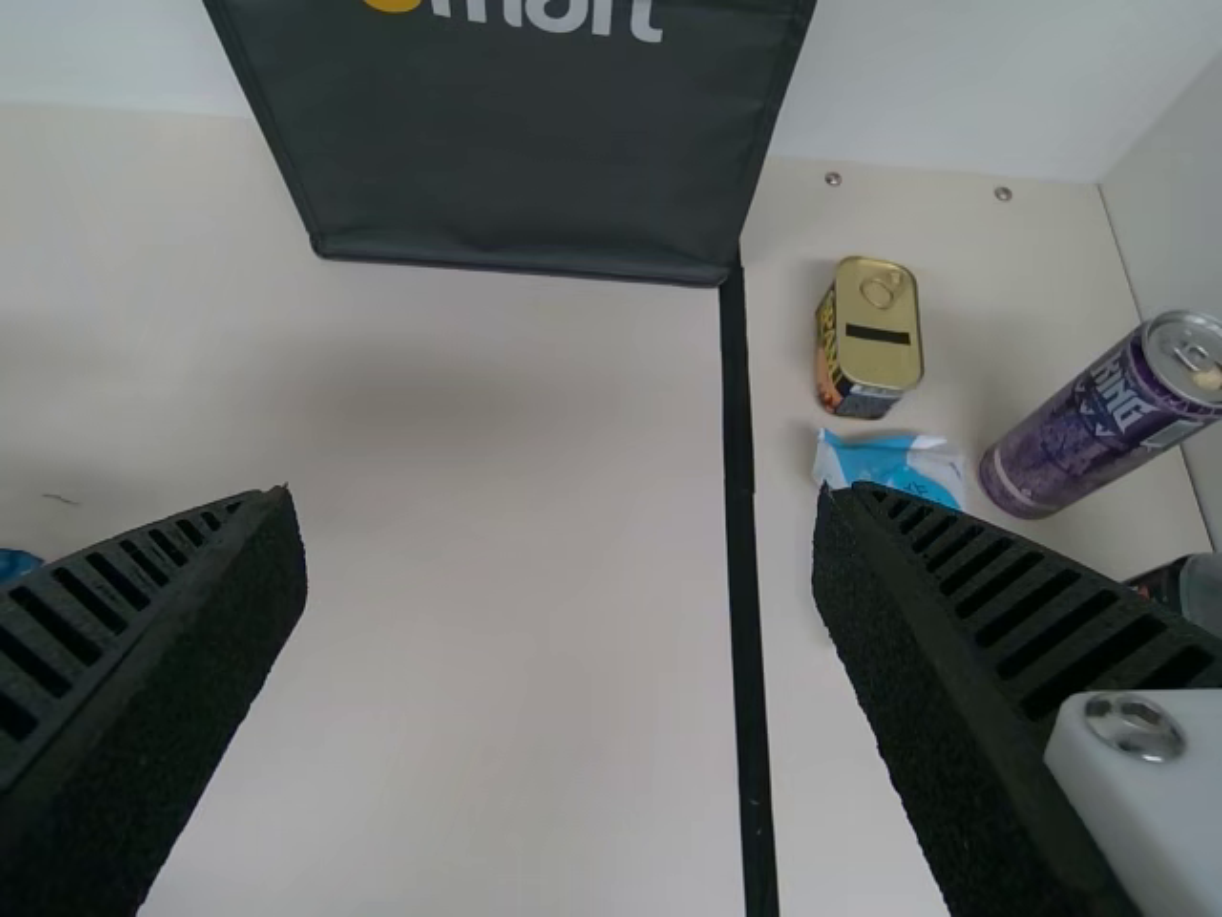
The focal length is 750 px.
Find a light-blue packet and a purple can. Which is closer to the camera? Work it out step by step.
Light-blue packet: pixel (896, 467), depth: about 44.1 cm
Purple can: pixel (1098, 426), depth: about 38.9 cm
Depths: 38.9 < 44.1
Closer: purple can
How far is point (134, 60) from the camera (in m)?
0.536
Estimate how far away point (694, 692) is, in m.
0.420
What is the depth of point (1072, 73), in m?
0.529
